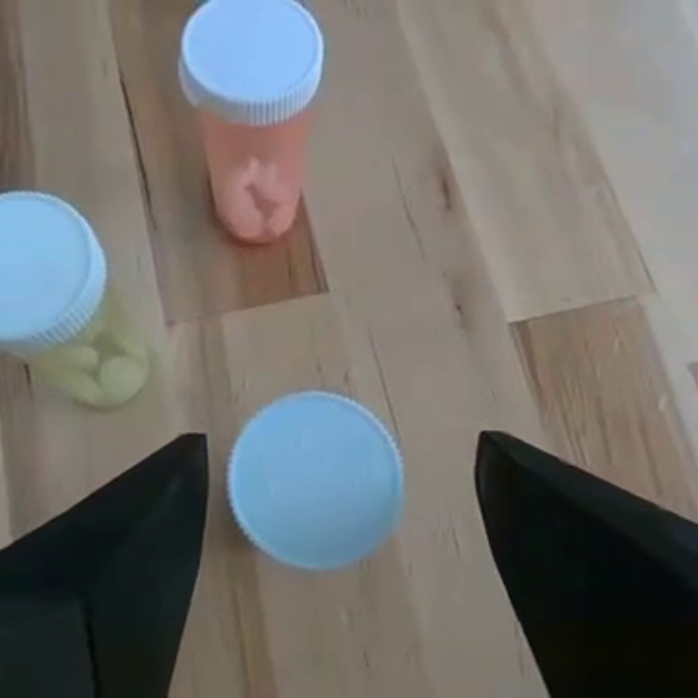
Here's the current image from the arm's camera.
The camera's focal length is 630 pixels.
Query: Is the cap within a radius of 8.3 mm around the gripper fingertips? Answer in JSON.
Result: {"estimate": false}
